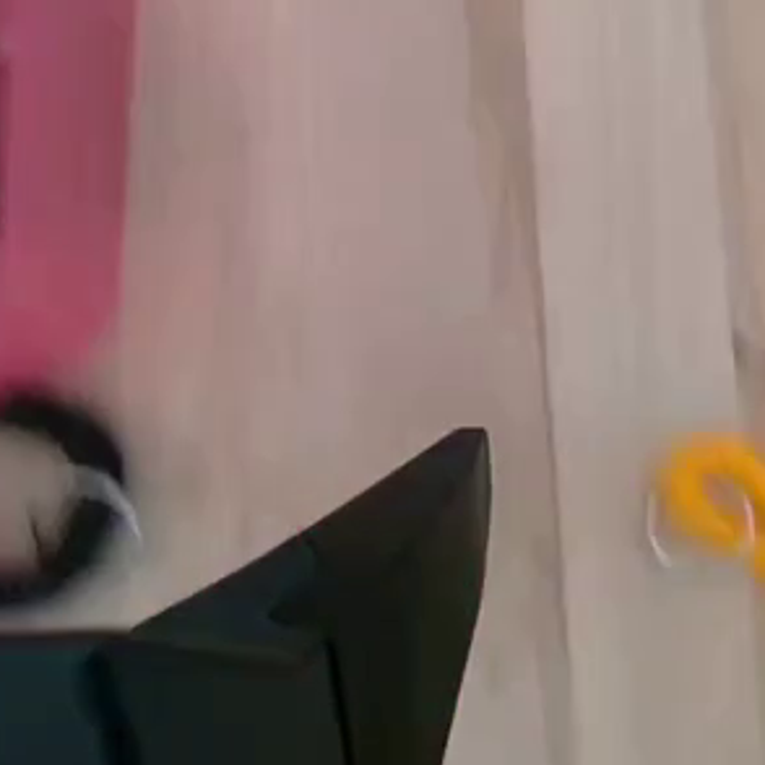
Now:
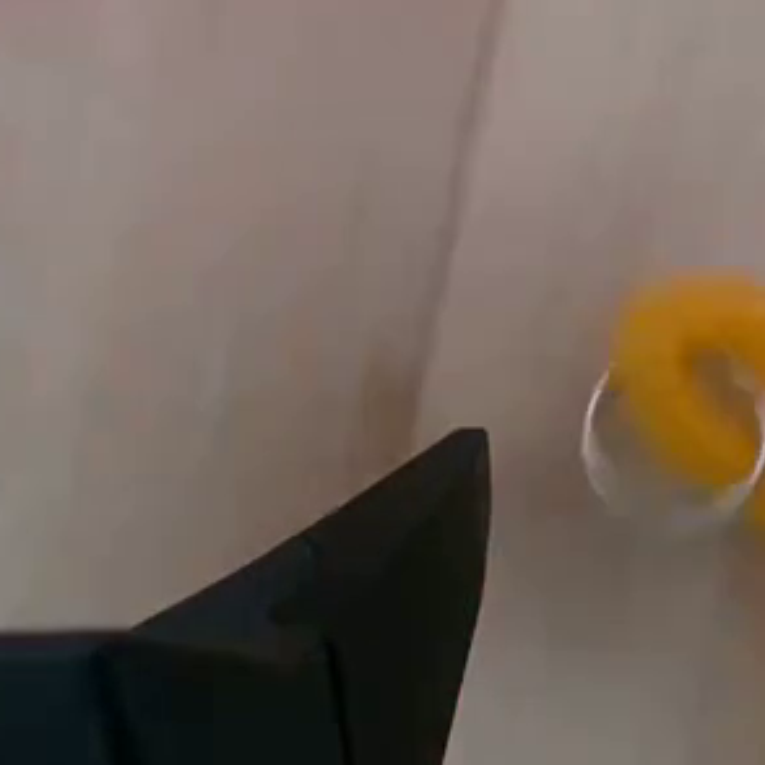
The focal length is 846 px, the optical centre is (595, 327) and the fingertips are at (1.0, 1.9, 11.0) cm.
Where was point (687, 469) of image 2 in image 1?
[710, 541]
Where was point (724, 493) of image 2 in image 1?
[735, 553]
